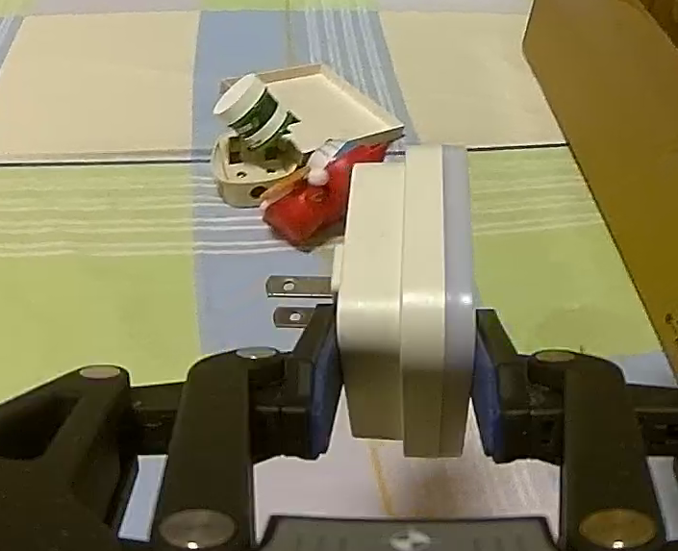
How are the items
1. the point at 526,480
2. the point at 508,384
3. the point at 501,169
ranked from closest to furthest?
the point at 508,384, the point at 526,480, the point at 501,169

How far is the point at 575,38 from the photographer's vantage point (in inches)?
17.44

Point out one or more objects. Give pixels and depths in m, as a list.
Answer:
- white plug adapter (405, 298): 0.132 m

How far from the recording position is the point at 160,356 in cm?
33.9

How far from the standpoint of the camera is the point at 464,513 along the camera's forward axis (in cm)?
30.0

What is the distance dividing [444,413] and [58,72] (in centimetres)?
42.9

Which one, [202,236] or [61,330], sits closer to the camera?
[61,330]

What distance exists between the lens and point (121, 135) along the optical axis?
0.44m

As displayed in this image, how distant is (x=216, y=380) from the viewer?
0.10m

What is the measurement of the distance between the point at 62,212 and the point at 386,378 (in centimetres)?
30.6

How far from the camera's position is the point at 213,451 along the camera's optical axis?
82 millimetres

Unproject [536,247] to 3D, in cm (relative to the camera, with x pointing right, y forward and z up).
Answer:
(11.5, 41.0, 1.5)

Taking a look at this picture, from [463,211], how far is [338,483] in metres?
0.19

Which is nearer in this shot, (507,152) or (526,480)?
(526,480)

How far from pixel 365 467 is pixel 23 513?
25.8cm

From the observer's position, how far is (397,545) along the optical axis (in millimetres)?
64

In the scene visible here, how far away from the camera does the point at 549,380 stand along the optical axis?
10.6 centimetres

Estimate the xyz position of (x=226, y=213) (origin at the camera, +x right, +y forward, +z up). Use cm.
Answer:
(-6.4, 40.6, 3.4)
